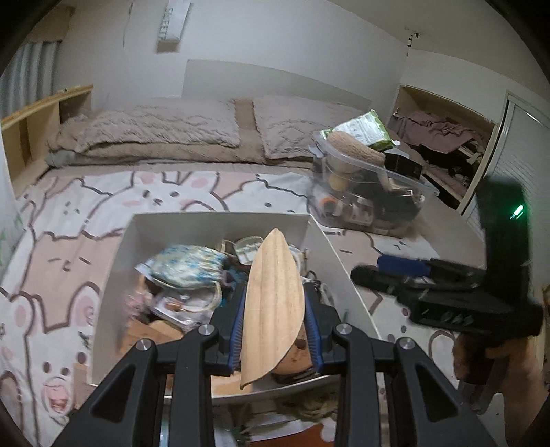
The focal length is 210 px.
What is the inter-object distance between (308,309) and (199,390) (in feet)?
0.206

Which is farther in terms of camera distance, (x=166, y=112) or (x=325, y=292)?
(x=166, y=112)

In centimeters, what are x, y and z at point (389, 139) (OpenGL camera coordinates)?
(28.6, 23.7, -42.1)

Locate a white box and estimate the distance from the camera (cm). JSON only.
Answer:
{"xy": [206, 224], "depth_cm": 33.1}

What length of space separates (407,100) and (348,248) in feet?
4.861

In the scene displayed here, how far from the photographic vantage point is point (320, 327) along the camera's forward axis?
0.259ft

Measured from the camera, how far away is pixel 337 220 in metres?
0.559

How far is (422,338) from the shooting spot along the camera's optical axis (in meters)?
0.317

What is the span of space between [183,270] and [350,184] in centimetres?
44.2

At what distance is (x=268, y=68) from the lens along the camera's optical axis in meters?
0.875

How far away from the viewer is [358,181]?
0.492 meters

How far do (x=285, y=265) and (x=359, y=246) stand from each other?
0.458m

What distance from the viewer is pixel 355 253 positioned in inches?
19.53

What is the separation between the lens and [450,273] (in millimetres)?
145

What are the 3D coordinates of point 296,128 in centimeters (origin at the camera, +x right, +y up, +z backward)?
(10.0, 45.3, -80.3)

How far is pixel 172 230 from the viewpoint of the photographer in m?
0.321

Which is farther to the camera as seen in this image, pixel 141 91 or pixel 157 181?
pixel 141 91

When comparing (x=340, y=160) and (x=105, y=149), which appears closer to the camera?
(x=340, y=160)
